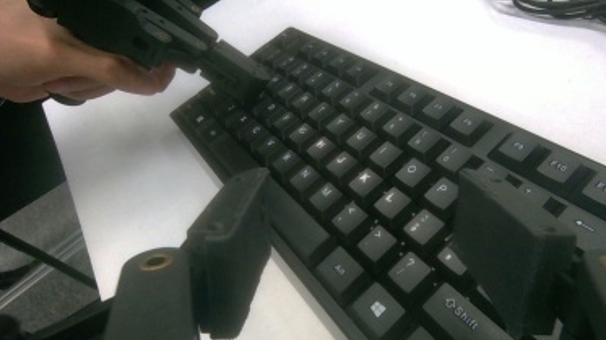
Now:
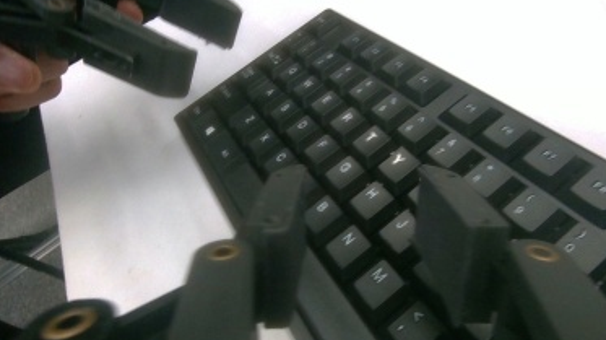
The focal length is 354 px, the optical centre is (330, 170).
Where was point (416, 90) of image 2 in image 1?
[353, 76]
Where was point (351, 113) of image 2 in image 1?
[307, 95]
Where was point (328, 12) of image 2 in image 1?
[290, 29]
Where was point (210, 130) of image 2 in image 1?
[200, 119]
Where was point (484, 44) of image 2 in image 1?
[407, 45]
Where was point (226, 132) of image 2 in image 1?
[213, 119]
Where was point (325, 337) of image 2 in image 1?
[289, 233]
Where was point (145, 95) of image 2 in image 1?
[142, 103]
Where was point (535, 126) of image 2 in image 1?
[431, 91]
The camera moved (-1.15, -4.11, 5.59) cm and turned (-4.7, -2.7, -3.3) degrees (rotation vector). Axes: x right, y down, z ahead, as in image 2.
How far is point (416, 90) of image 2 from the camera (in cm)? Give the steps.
Match in image 1: (353, 76)
Lens distortion: small
Without the rotation = (353, 76) rotated by (4.7, 2.7, 3.3) degrees = (377, 46)
Disparity in y = 46 − 90 = -44 px
Pixels from centre = 46 − 170 = -124 px
Depth = (focal length × move down − pixels from centre × move ahead) ÷ disparity = (354 × (-4.11) − (-124) × 5.59) ÷ (-44) = (-1454.94 − (-693.16)) ÷ (-44) = -761.78 ÷ (-44) = 17.3 cm
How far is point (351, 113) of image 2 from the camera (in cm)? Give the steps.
Match in image 1: (307, 95)
Lens distortion: small
Without the rotation = (307, 95) rotated by (4.7, 2.7, 3.3) degrees = (329, 63)
Disparity in y = 63 − 113 = -50 px
Pixels from centre = 63 − 170 = -107 px
Depth = (focal length × move down − pixels from centre × move ahead) ÷ disparity = (354 × (-4.11) − (-107) × 5.59) ÷ (-50) = (-1454.94 − (-598.13)) ÷ (-50) = -856.81 ÷ (-50) = 17.1 cm
